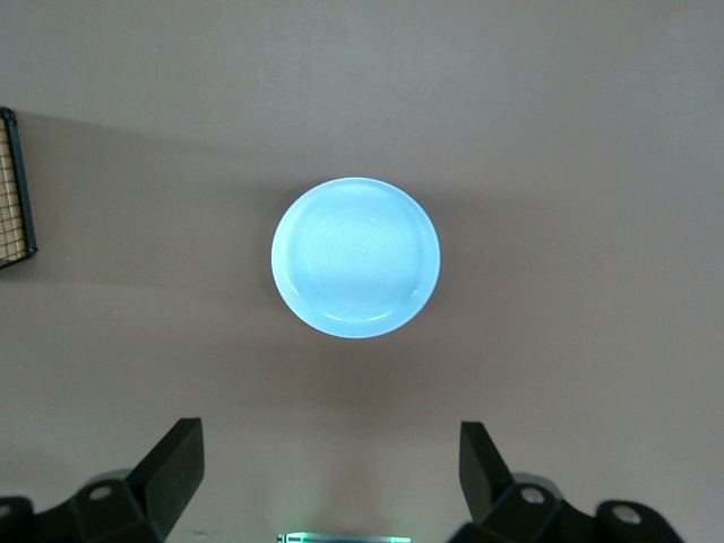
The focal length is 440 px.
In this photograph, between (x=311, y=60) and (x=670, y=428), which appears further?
(x=670, y=428)

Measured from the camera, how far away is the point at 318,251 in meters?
0.497

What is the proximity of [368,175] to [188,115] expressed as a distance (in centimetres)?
19.6

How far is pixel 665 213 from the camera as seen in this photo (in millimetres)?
487

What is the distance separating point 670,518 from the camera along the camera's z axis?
0.633m

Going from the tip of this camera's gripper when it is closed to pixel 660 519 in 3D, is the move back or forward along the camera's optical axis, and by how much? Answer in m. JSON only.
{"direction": "back", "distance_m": 0.069}

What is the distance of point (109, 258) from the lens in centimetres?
49.9

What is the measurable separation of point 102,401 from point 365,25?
0.548m

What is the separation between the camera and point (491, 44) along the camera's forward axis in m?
0.431

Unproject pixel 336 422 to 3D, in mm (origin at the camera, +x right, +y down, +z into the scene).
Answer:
(-37, 196, 574)

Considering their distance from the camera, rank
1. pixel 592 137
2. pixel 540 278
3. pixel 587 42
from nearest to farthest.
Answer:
pixel 587 42 < pixel 592 137 < pixel 540 278

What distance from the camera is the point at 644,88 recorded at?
0.445 meters

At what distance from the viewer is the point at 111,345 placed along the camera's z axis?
21.06 inches

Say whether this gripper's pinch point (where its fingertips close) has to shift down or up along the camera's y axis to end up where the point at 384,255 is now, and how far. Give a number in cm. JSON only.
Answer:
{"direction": "up", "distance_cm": 8.0}

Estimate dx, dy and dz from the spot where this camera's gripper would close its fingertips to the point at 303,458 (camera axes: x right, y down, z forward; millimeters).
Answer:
(-72, 192, 429)

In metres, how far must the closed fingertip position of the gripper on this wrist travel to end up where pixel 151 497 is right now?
0.067

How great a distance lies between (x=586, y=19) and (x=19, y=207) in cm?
62.0

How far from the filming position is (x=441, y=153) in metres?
0.465

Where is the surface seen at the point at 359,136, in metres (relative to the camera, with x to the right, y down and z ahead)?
(-0.006, -0.144, 0.459)

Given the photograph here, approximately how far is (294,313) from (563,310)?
1.060 ft

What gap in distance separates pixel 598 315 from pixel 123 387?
599mm

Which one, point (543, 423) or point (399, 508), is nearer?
point (543, 423)

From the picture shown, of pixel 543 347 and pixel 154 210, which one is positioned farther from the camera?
pixel 543 347

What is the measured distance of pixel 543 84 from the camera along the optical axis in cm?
44.3

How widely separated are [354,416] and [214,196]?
325 millimetres

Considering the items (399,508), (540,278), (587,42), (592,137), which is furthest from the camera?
(399,508)

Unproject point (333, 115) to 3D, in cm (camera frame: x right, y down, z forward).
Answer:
(-3.3, -16.3, 45.2)
